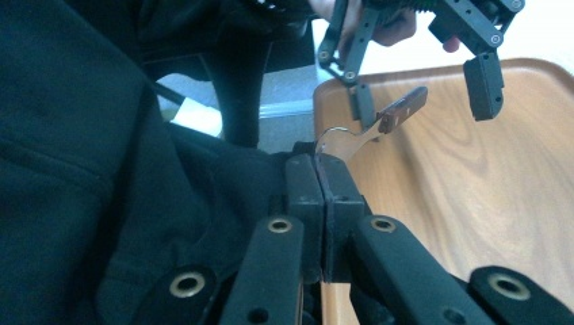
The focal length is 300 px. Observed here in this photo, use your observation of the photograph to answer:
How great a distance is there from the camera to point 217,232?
0.839 feet

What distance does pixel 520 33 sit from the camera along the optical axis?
389 millimetres

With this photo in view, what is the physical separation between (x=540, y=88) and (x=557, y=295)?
226mm

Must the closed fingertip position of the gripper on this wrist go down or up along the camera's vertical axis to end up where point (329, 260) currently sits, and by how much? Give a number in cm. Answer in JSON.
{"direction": "down", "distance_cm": 2.1}

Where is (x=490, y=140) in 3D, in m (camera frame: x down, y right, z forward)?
(-0.020, 0.191, 0.273)

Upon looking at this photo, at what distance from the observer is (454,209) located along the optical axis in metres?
0.232

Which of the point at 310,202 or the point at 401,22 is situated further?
the point at 401,22

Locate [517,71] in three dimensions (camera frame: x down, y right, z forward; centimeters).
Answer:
(-10.4, 26.3, 33.2)

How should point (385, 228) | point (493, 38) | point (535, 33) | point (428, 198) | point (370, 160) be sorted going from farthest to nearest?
point (535, 33) → point (370, 160) → point (428, 198) → point (493, 38) → point (385, 228)

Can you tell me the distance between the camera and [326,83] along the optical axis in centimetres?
36.3

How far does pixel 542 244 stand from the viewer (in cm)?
20.4

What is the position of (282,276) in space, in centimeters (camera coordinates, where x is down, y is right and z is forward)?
(2.2, -0.1, 5.6)

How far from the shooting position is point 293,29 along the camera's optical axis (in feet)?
1.289

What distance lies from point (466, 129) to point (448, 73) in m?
0.095

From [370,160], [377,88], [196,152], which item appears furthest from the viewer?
[377,88]

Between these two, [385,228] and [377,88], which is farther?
[377,88]

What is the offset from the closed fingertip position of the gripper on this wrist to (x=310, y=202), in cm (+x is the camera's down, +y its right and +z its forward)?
(0.5, -0.2, -3.1)

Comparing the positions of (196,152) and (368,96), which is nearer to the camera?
(368,96)

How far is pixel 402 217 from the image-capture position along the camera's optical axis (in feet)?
0.773

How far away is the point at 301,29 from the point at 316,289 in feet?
1.071

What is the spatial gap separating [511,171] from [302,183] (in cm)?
24.0

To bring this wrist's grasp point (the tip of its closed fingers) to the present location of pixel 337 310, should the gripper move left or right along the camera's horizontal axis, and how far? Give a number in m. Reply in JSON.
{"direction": "right", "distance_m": 0.026}

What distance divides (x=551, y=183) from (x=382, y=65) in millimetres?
230

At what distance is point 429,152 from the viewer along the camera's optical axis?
0.903 feet

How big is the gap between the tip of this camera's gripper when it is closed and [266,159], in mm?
188

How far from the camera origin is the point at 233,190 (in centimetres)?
27.5

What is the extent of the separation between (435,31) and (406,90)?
0.151 meters
